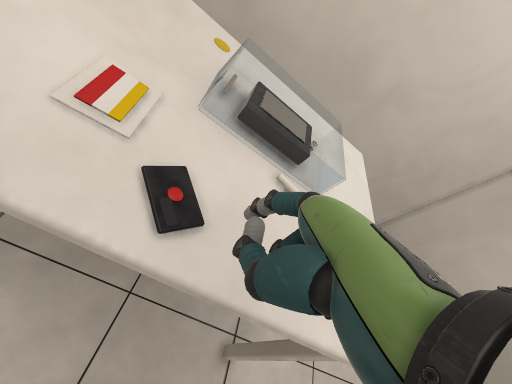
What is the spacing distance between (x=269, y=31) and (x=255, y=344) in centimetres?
146.7

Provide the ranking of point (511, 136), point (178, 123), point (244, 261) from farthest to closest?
1. point (511, 136)
2. point (178, 123)
3. point (244, 261)

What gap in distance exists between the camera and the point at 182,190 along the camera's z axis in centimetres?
40.3

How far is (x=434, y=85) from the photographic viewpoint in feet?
4.163

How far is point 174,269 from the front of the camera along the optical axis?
1.121ft

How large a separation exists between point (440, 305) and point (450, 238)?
200.2cm

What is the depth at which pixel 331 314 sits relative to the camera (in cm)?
8.3

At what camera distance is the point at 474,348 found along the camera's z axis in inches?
1.89

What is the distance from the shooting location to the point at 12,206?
0.895 ft

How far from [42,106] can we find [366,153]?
170.3 centimetres

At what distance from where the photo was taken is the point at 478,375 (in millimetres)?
46

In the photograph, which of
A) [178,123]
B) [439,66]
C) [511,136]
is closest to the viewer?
[178,123]

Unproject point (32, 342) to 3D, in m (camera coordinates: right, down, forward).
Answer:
(-0.671, 0.452, 0.703)

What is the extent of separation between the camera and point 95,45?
0.455 meters

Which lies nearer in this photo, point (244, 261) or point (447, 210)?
point (244, 261)

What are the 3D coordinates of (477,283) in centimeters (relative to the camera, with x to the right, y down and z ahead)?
(127.6, 52.7, 134.9)

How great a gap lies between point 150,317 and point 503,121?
2.058m

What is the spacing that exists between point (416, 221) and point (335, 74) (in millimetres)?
1325

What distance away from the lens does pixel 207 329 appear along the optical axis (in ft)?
3.311

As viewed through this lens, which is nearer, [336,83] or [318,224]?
[318,224]

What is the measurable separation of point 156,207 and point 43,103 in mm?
222

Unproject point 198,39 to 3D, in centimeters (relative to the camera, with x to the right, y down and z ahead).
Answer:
(-17.2, -45.6, 70.1)
